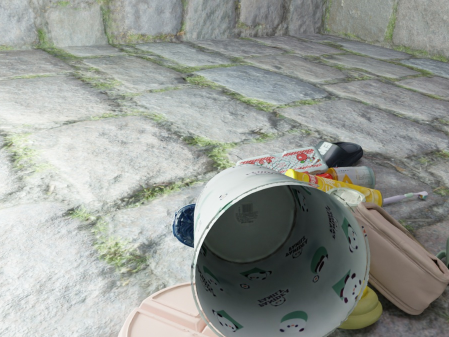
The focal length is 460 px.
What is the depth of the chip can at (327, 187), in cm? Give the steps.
Edges: (284, 172), (382, 199)
True span across the line of sight: about 21.4 cm
Span in pixels = sqrt((382 - 284)^2 + (199 - 172)^2) = 102 px
Depth = focal length * true span / span in pixels = 460 * 21.4 / 102 = 96.5 cm
